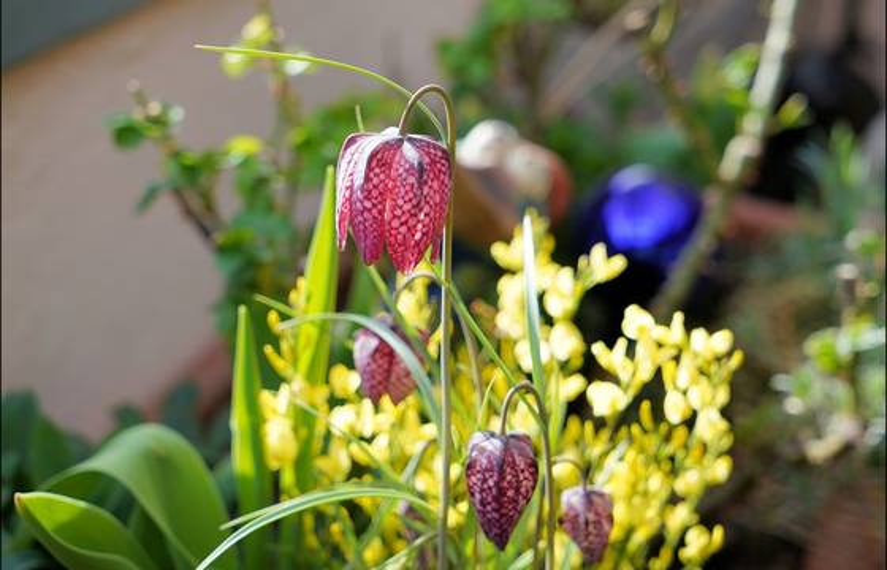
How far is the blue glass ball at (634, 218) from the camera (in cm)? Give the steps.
Edge pixels: (596, 197), (690, 238)
True size ≈ 4.9 cm
Apparent size = sqrt((690 - 596)^2 + (238 - 197)^2) = 103 px
Focal length ≈ 2230 px
Depth = focal length * true size / apparent size = 2230 * 4.9 / 103 = 106.1 cm
